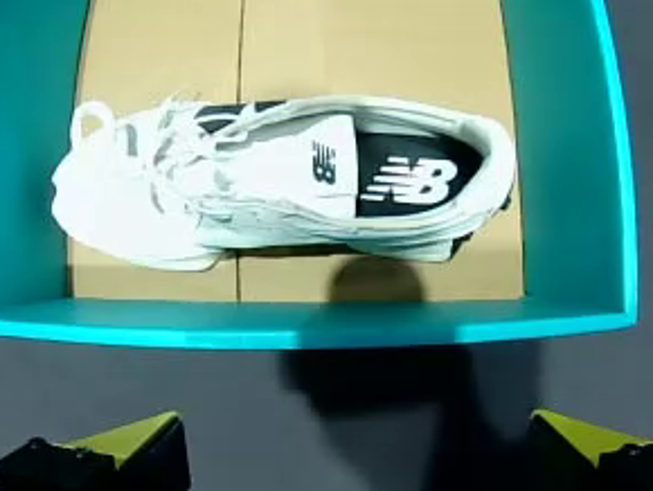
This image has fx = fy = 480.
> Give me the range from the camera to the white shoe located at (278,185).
Its depth is about 242 mm.
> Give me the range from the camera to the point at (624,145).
Its depth is about 207 mm.
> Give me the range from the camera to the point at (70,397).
Its depth is about 341 mm.
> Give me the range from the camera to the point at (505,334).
Its depth is about 201 mm.
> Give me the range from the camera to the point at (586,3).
Its depth is about 215 mm.
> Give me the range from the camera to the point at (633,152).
Its depth is about 347 mm.
